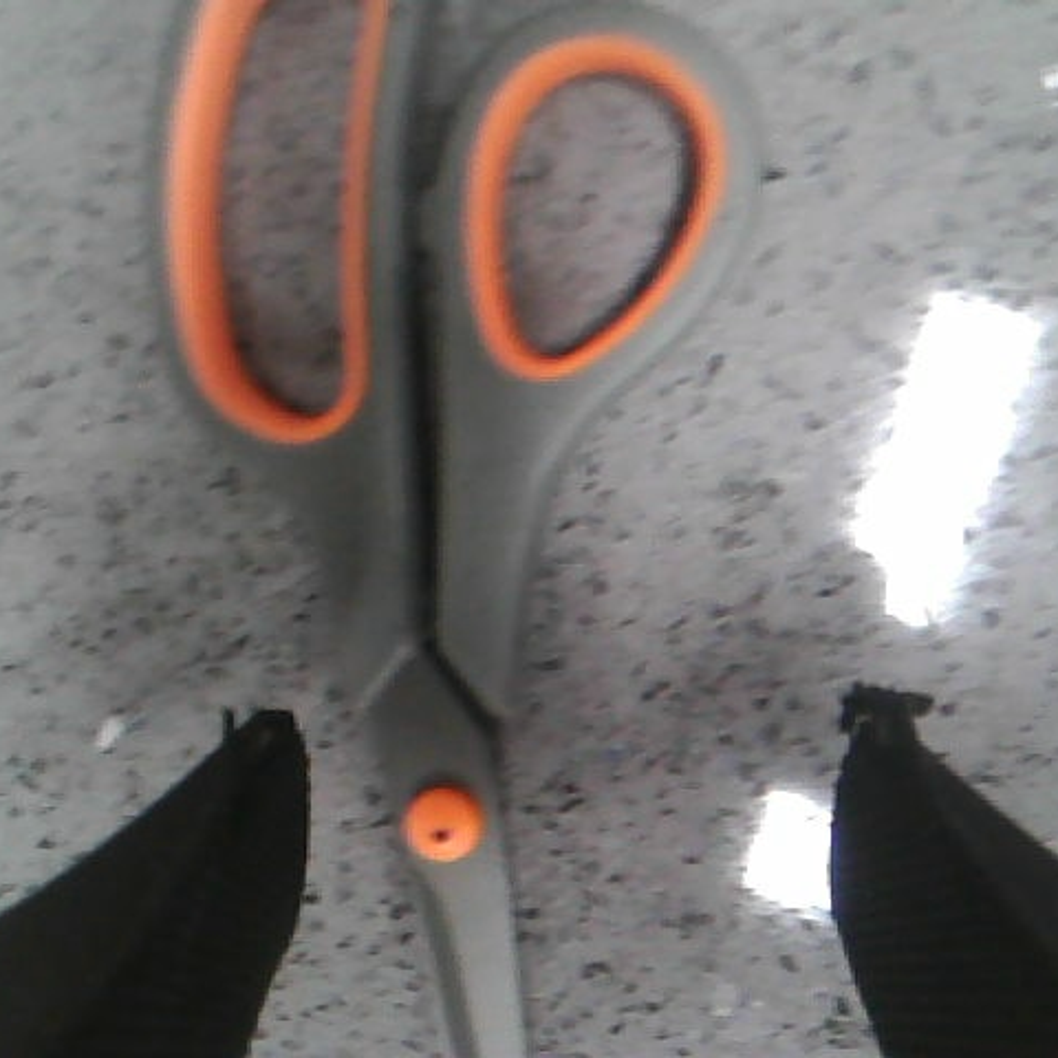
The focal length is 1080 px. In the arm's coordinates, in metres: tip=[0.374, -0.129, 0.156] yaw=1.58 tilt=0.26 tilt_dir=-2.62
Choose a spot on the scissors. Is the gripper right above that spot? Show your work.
Scissors: at (422, 479)
Going straight down, the gripper lands at: (599, 695)
Error right in the image ≈ -0.025 m
Error up in the image ≈ 0.029 m
Image right, in the arm's axes = (cos(yaw), sin(yaw)) = (cos(1.58), sin(1.58)) = (-0.009, 1.000)
Image up, in the arm's axes = (-sin(yaw), cos(yaw)) = (-1.000, -0.009)
Move = error right · image right + error up · image up = -0.025 · (-0.009, 1.000) + 0.029 · (-1.000, -0.009) = (-0.029, -0.025) m
Goal = tip + move = (0.374, -0.129) + (-0.029, -0.025) = (0.345, -0.154) m
Distance to move = √((-0.029)² + (-0.025)²) = 0.038 m
Lined up (within 0.02 m)? 0.038 ≥ 0.02, so no
